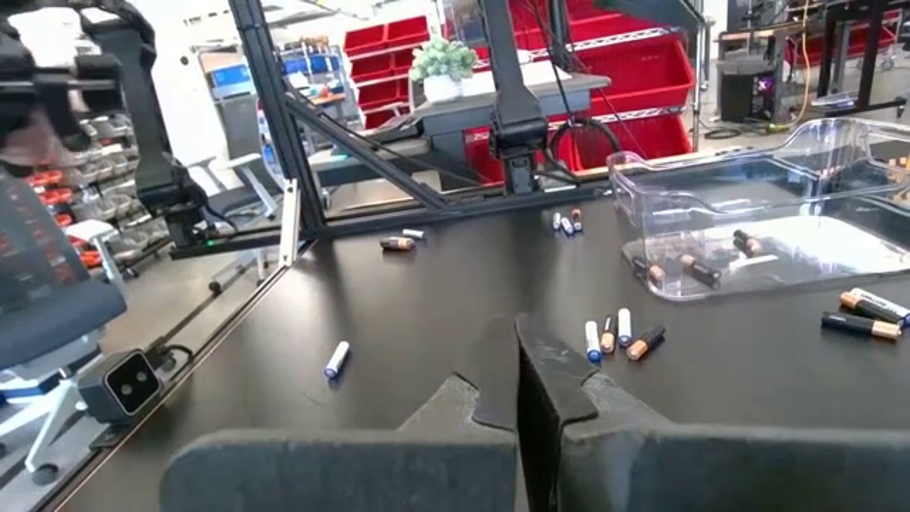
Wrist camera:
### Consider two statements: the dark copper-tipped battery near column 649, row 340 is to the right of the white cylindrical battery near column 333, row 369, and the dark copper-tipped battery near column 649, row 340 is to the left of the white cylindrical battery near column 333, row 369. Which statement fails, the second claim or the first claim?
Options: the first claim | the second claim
the second claim

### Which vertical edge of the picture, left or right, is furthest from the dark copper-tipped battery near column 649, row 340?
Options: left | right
left

